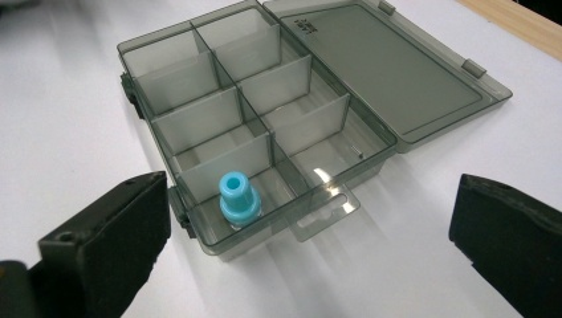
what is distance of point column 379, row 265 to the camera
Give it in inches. 7.0 inches.
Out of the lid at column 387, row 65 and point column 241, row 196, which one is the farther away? The lid at column 387, row 65 is further away.
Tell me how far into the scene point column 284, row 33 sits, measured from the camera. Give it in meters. Close to 0.243 meters.
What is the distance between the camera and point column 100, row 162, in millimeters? About 224 millimeters.
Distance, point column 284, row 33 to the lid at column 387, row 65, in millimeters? About 102 millimeters apart.
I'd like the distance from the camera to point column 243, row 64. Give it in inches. It's about 9.9 inches away.
